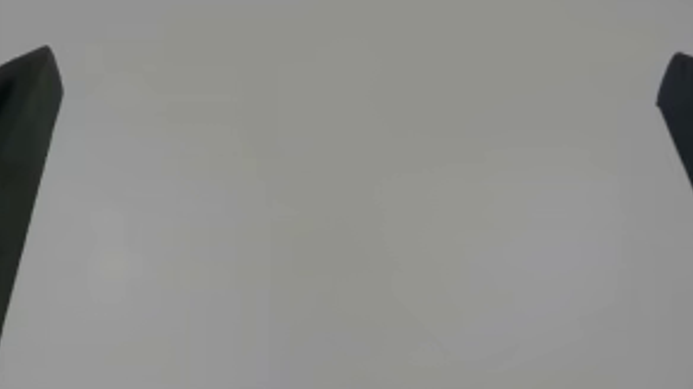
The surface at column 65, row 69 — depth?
About 33.2 centimeters.
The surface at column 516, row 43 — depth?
About 35.6 centimeters.
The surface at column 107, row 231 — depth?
About 27.8 centimeters.
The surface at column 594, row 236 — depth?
About 28.7 centimeters.
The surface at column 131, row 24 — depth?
About 35.4 centimeters.
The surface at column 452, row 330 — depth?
About 26.0 centimeters.
